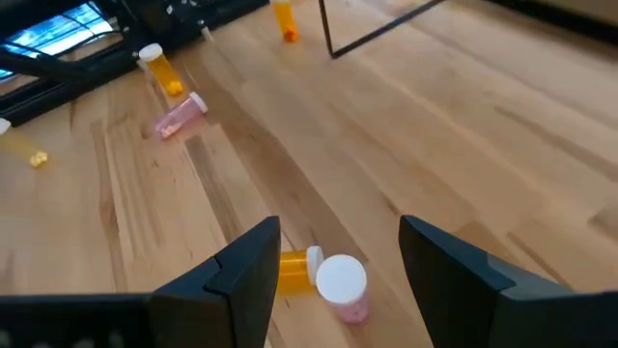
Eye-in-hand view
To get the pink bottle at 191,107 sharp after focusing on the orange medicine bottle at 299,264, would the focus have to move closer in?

no

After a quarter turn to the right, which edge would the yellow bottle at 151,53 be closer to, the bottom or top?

top

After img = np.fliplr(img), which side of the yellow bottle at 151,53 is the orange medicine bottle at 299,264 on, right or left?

left

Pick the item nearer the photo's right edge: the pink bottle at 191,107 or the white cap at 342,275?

the white cap

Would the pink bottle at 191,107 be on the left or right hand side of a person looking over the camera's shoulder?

left

